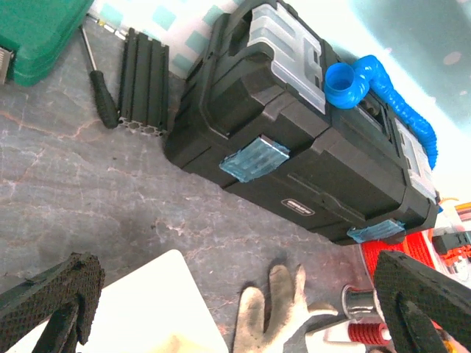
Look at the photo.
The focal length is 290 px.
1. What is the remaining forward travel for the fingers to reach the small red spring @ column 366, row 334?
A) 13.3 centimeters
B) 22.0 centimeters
B
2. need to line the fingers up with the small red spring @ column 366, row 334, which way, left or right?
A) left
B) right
B
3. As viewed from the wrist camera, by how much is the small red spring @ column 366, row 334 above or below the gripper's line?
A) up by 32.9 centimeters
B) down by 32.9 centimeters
B
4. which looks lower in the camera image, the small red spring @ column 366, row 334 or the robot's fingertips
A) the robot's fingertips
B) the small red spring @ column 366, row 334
B
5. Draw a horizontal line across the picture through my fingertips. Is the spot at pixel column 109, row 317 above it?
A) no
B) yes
A
